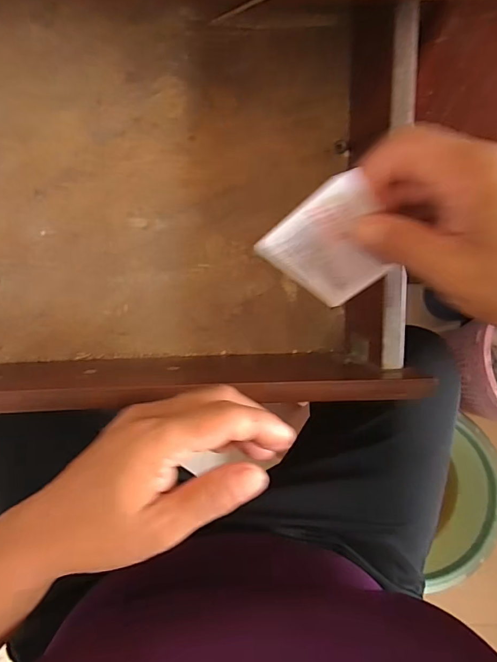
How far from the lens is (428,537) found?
16.99 inches

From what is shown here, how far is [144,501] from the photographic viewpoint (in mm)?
186

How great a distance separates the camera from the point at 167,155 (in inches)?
14.60

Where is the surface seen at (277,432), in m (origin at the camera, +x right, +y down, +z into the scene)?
(0.014, 0.051, 0.211)

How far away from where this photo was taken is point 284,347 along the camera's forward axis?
1.301 ft

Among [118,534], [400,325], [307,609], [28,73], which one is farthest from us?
[28,73]

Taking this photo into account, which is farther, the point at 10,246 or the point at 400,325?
the point at 10,246

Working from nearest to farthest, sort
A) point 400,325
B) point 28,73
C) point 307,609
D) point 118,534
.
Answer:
1. point 118,534
2. point 307,609
3. point 400,325
4. point 28,73

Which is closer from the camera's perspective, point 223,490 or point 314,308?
point 223,490

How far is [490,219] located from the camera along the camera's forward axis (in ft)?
0.626

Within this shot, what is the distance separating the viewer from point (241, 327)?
15.40 inches

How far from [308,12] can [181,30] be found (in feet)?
0.338

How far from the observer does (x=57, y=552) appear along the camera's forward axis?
17.9 cm

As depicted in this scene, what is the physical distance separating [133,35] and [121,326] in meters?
0.236

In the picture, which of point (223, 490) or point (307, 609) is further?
point (307, 609)

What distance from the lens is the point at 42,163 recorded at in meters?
0.361

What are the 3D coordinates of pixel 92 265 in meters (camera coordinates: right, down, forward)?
(-0.138, -0.057, 0.372)

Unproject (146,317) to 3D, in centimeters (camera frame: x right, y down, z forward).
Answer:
(-9.3, -1.1, 38.1)

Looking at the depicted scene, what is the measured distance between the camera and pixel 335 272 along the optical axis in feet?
0.827

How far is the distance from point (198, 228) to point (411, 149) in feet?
0.696

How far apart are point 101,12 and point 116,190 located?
0.437ft

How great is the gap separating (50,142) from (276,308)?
0.237 meters
